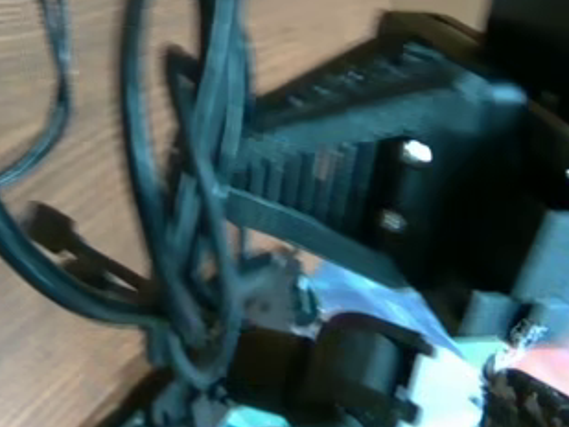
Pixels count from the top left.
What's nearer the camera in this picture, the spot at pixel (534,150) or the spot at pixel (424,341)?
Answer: The spot at pixel (534,150)
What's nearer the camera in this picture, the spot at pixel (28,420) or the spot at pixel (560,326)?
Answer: The spot at pixel (560,326)
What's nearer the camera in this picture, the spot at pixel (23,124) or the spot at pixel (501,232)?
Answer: The spot at pixel (501,232)
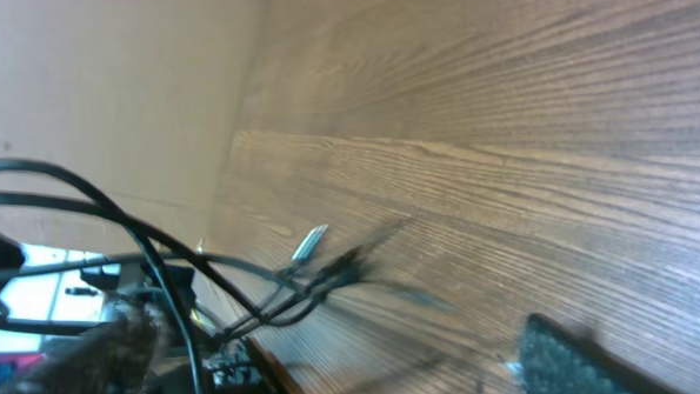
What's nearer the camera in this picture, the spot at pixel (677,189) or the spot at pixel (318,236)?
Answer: The spot at pixel (677,189)
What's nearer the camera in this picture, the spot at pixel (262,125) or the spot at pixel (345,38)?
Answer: The spot at pixel (345,38)
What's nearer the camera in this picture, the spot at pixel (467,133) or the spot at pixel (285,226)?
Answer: The spot at pixel (467,133)
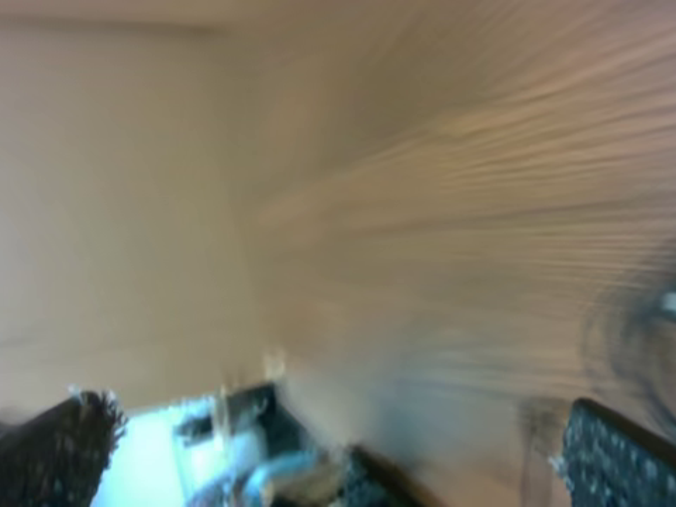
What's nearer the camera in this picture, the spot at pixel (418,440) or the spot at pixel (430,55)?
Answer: The spot at pixel (430,55)
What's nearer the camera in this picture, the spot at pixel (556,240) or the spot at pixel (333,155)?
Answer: The spot at pixel (556,240)
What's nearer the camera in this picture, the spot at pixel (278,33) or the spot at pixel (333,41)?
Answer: The spot at pixel (333,41)
